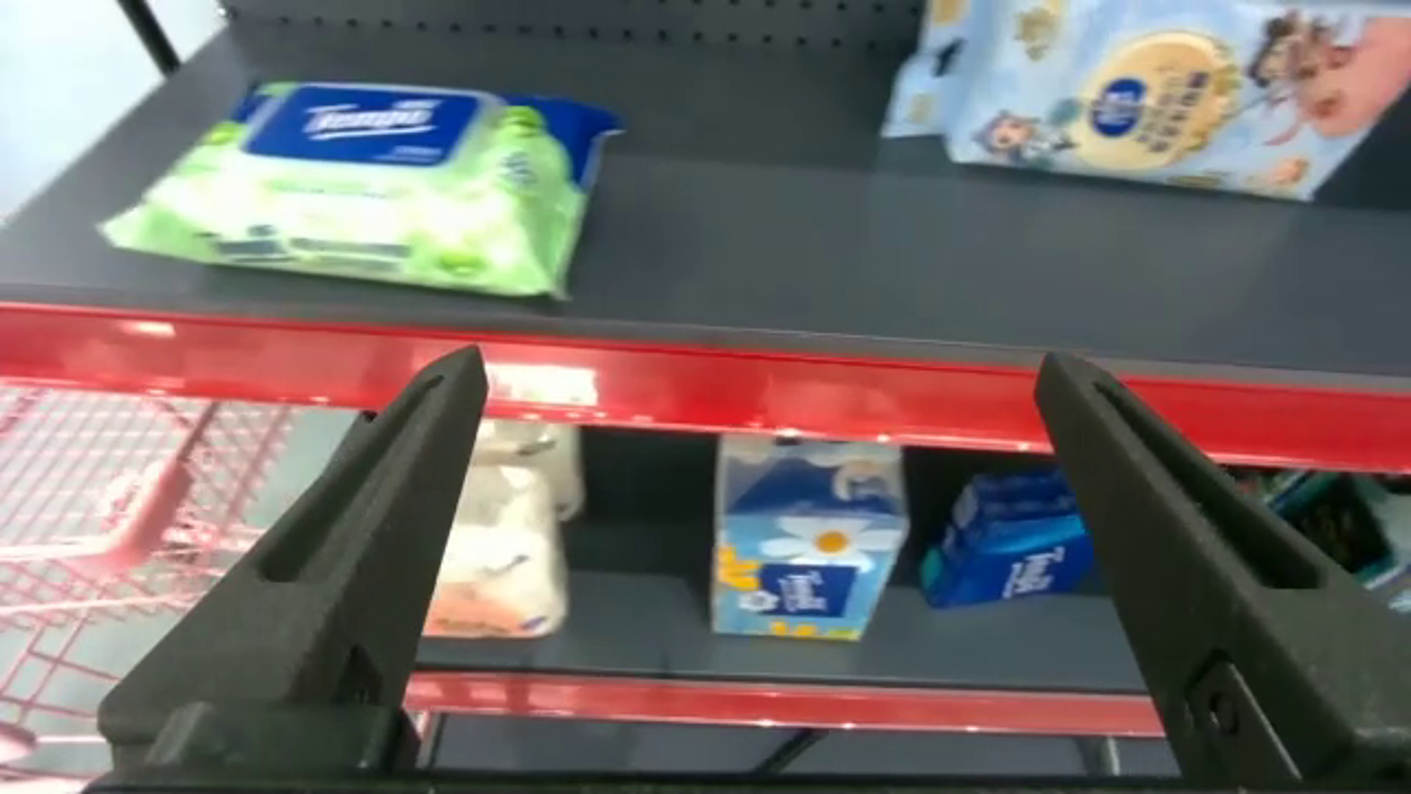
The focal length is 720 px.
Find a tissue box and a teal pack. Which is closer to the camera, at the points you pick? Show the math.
Tissue box: pixel (810, 503), depth: about 51.4 cm
Teal pack: pixel (389, 184), depth: about 29.9 cm
Depths: 29.9 < 51.4
Answer: teal pack
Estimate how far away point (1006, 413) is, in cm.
32.0
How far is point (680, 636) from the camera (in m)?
0.65
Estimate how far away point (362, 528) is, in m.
0.08
